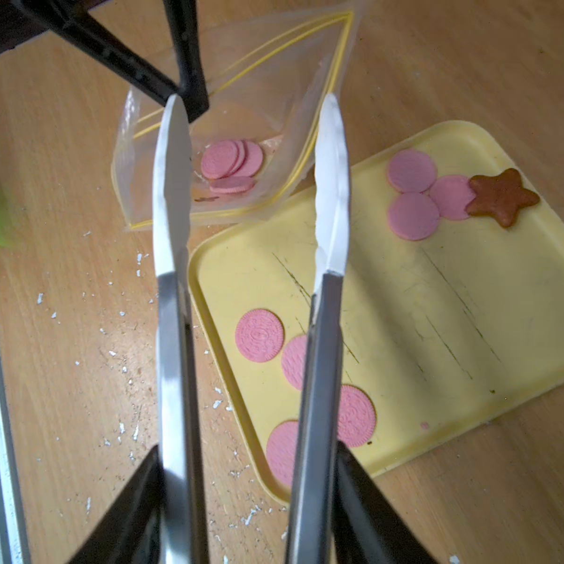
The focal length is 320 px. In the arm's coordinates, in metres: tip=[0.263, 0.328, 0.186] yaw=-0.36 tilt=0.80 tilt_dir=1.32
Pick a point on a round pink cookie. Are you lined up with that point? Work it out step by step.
Round pink cookie: pixel (257, 332)
Going straight down, the gripper lands at: (266, 419)
Offset right in the picture ≈ -0.007 m
Offset up in the picture ≈ 0.066 m
Picture right, in the arm's axes = (cos(yaw), sin(yaw)) = (cos(-0.36), sin(-0.36)) = (0.936, -0.352)
Picture up, in the arm's axes = (-sin(yaw), cos(yaw)) = (0.352, 0.936)
Move = offset right × picture right + offset up × picture up = -0.007 × (0.936, -0.352) + 0.066 × (0.352, 0.936) = (0.017, 0.064) m
Target = tip + move = (0.263, 0.328) + (0.017, 0.064) = (0.280, 0.392) m
Length of the move = √(0.017² + 0.064²) = 0.066 m
Lined up (within 0.02 m)? 0.066 ≥ 0.02, so no
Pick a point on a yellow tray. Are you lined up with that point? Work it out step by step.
Yellow tray: pixel (483, 312)
Going straight down, the gripper lands at: (266, 419)
Offset right in the picture ≈ 0.177 m
Offset up in the picture ≈ 0.077 m
Picture right, in the arm's axes = (cos(yaw), sin(yaw)) = (cos(-0.36), sin(-0.36)) = (0.936, -0.352)
Picture up, in the arm's axes = (-sin(yaw), cos(yaw)) = (0.352, 0.936)
Move = offset right × picture right + offset up × picture up = 0.177 × (0.936, -0.352) + 0.077 × (0.352, 0.936) = (0.193, 0.010) m
Target = tip + move = (0.263, 0.328) + (0.193, 0.010) = (0.456, 0.338) m
Length of the move = √(0.193² + 0.010²) = 0.193 m
Lined up (within 0.02 m)? 0.193 ≥ 0.02, so no
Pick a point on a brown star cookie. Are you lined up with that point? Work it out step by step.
Brown star cookie: pixel (502, 196)
Going straight down, the gripper lands at: (266, 419)
Offset right in the picture ≈ 0.203 m
Offset up in the picture ≈ 0.166 m
Picture right, in the arm's axes = (cos(yaw), sin(yaw)) = (cos(-0.36), sin(-0.36)) = (0.936, -0.352)
Picture up, in the arm's axes = (-sin(yaw), cos(yaw)) = (0.352, 0.936)
Move = offset right × picture right + offset up × picture up = 0.203 × (0.936, -0.352) + 0.166 × (0.352, 0.936) = (0.248, 0.084) m
Target = tip + move = (0.263, 0.328) + (0.248, 0.084) = (0.511, 0.412) m
Length of the move = √(0.248² + 0.084²) = 0.262 m
Lined up (within 0.02 m)? 0.262 ≥ 0.02, so no
